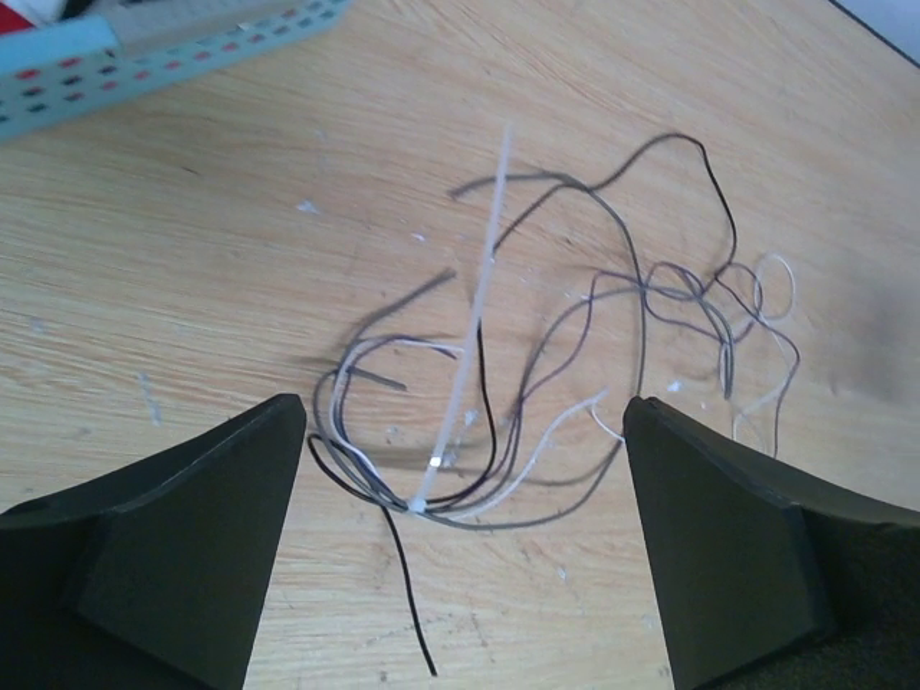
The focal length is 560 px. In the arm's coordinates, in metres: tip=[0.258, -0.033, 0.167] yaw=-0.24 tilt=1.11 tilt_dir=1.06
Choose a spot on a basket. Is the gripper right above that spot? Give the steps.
Basket: at (161, 39)
Going straight down, the gripper lands at: (297, 426)
Error right in the picture ≈ -0.075 m
Error up in the picture ≈ 0.140 m
Picture right, in the arm's axes = (cos(yaw), sin(yaw)) = (cos(-0.24), sin(-0.24)) = (0.971, -0.238)
Picture up, in the arm's axes = (-sin(yaw), cos(yaw)) = (0.238, 0.971)
Move = error right × picture right + error up × picture up = -0.075 × (0.971, -0.238) + 0.140 × (0.238, 0.971) = (-0.040, 0.154) m
Target = tip + move = (0.258, -0.033) + (-0.040, 0.154) = (0.218, 0.121) m
Distance to move = √((-0.040)² + 0.154²) = 0.159 m
Lined up (within 0.02 m)? 0.159 ≥ 0.02, so no
